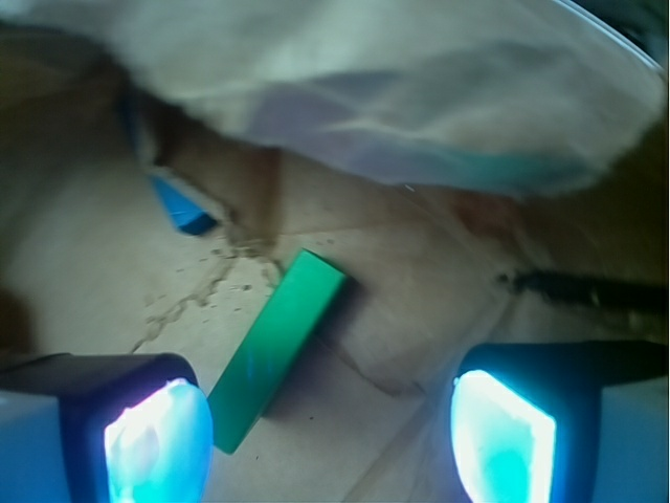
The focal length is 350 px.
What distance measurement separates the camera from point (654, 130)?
0.392 feet

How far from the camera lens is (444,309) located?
11.8 cm

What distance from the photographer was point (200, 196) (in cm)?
11.5

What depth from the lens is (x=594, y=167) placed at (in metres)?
0.119

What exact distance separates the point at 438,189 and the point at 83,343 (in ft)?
0.495

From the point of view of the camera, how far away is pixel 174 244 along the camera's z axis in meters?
0.136

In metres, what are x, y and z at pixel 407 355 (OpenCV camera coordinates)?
(0.030, 0.034, 0.116)

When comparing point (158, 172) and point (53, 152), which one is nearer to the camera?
point (158, 172)

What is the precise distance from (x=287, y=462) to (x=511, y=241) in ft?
0.358

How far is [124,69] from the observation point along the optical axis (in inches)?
5.42

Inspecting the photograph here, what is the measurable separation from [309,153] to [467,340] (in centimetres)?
8.9

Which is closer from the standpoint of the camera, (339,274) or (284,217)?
(339,274)

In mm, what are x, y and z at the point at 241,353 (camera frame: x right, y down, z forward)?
(-22, 28, 97)

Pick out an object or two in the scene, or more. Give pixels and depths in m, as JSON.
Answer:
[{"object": "blue block", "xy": [179, 206], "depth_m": 0.125}, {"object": "green block", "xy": [277, 348], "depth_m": 0.096}]

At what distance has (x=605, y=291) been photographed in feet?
0.367

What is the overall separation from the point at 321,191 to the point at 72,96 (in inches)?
4.47

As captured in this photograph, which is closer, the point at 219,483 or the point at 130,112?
the point at 219,483

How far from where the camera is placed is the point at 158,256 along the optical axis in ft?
0.448
